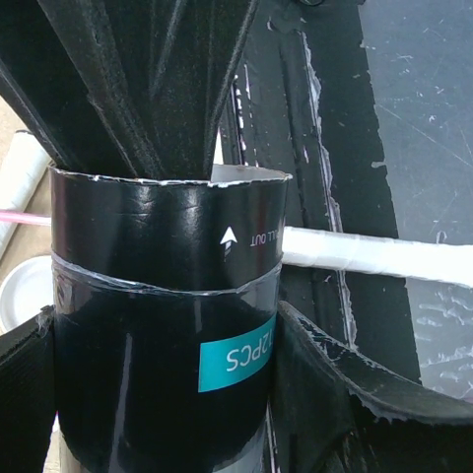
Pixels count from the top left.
claw tip to the black shuttlecock tube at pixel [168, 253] distance:
2.4 inches.
